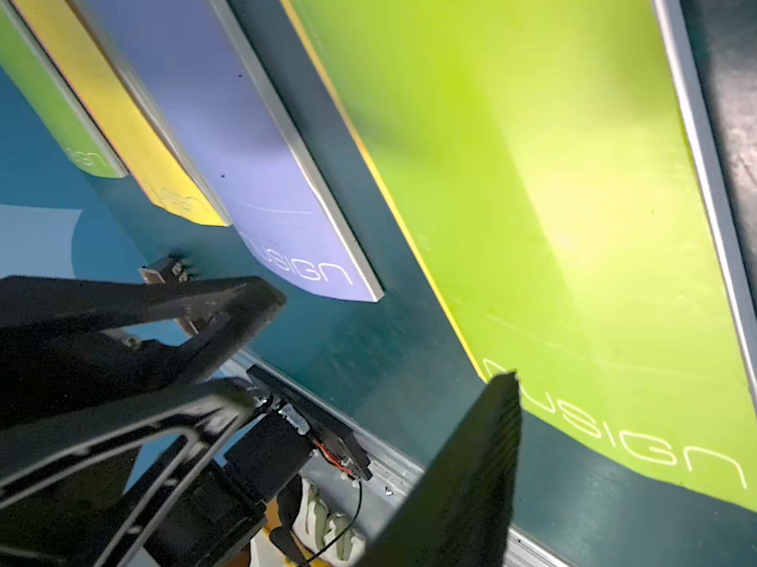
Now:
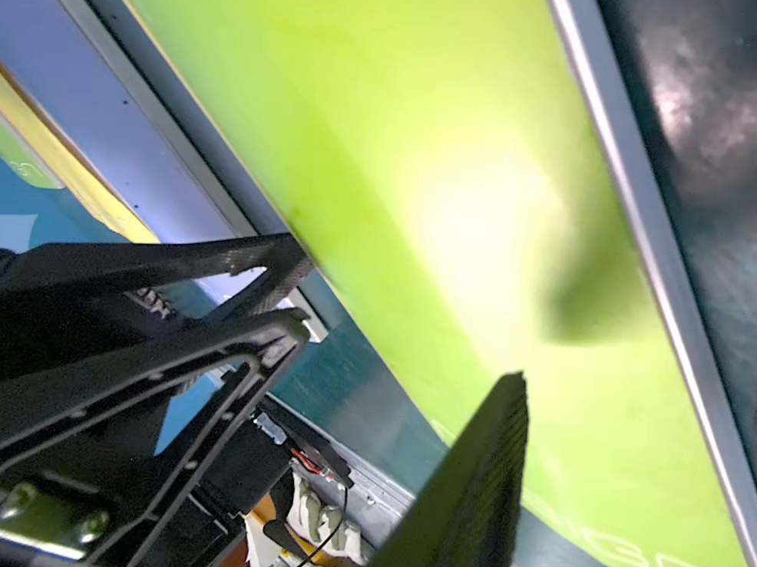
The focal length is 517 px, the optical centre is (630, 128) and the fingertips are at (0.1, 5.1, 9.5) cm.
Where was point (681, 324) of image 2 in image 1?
[717, 210]
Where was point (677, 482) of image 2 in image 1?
[706, 361]
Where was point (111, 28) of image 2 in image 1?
[238, 13]
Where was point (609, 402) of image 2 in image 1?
[652, 293]
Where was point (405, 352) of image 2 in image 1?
[474, 283]
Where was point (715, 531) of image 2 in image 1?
[737, 406]
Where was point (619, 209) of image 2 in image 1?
[677, 118]
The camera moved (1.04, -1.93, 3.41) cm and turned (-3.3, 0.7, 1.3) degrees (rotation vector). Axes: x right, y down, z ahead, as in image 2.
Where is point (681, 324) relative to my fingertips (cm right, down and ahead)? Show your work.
Match in image 1: (717, 210)
Lens distortion: small
Corrected for the turn = (717, 210) rotated by (3.3, -0.7, -1.3) degrees = (711, 178)
Disparity in y = 178 - 324 = -146 px
Pixels from centre = 178 - 128 = 50 px
Depth = (focal length * move down - pixels from centre * move ahead) / disparity = (517 * (-1.93) - 50 * 3.41) / (-146) = (-997.81 - 170.5) / (-146) = -1168.31 / (-146) = 8.0 cm
Right of the camera = (x - centre x) * depth / focal length = (681 - 630) * 8.0 / 517 = 0.8 cm
Down from the camera = (y - centre y) * depth / focal length = (324 - 128) * 8.0 / 517 = 3.0 cm
From the fingertips = (right, down, depth) - fingertips = (0.8, 3.0, 8.0) - (0.1, 5.1, 9.5) = (0.7, -2.1, -1.5) cm
Is that point where the fingertips would close? no
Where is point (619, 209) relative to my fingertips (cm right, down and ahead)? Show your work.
Match in image 1: (677, 118)
Lens distortion: small
Corrected for the turn = (677, 118) rotated by (3.3, -0.7, -1.3) degrees = (670, 87)
Disparity in y = 87 - 209 = -122 px
Pixels from centre = 87 - 128 = -41 px
Depth = (focal length * move down - pixels from centre * move ahead) / disparity = (517 * (-1.93) - (-41) * 3.41) / (-122) = (-997.81 - (-139.81)) / (-122) = -858 / (-122) = 7.0 cm
Right of the camera = (x - centre x) * depth / focal length = (619 - 630) * 7.0 / 517 = -0.1 cm
Down from the camera = (y - centre y) * depth / focal length = (209 - 128) * 7.0 / 517 = 1.1 cm
From the fingertips = (right, down, depth) - fingertips = (-0.1, 1.1, 7.0) - (0.1, 5.1, 9.5) = (-0.2, -4.0, -2.5) cm
Is that point where the fingertips would close? no
